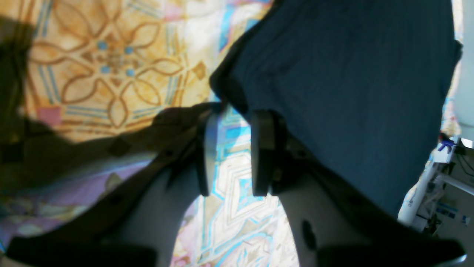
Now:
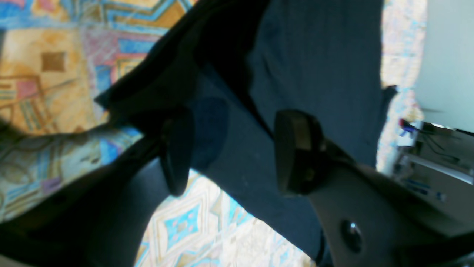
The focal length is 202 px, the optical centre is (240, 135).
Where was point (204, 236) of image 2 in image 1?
[266, 207]
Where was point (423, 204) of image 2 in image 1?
on the gripper
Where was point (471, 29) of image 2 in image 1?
out of view
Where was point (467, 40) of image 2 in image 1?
out of view
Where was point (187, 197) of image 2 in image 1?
hidden
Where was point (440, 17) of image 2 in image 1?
out of view
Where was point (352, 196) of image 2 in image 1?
on the gripper
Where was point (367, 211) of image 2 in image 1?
on the gripper
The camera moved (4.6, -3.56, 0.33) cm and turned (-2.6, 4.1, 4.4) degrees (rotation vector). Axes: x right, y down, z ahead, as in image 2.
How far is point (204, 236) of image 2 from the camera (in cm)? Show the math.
In image 1: (266, 207)
Lens distortion: small
Without the rotation = (266, 207) rotated by (2.6, -4.1, -4.4) degrees = (256, 195)
Parallax in x = 256 - 204 = 52 px
Pixels from centre = 256 - 240 = 16 px
Depth = (focal length × move right - pixels from centre × move ahead) / parallax = (202 × 4.6 - 16 × 0.33) / 52 = (929.2 - 5.28) / 52 = 923.92 / 52 = 17.8 cm
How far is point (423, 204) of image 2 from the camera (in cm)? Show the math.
In image 1: it moves with the camera, so can't triangulate
Depth ≈ 5.5 cm
